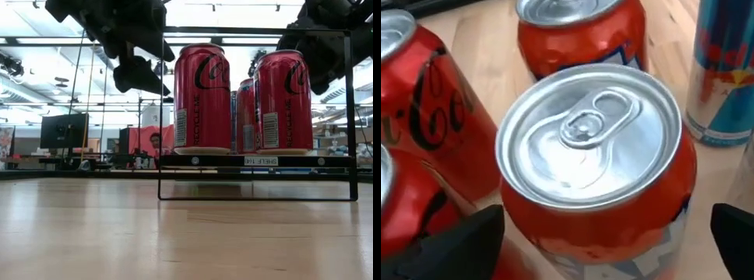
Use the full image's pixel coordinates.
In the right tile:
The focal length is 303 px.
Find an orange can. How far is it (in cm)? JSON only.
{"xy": [595, 181], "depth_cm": 8.2}
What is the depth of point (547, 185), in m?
0.084
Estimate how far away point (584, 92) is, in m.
0.099
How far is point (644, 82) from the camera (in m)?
0.094
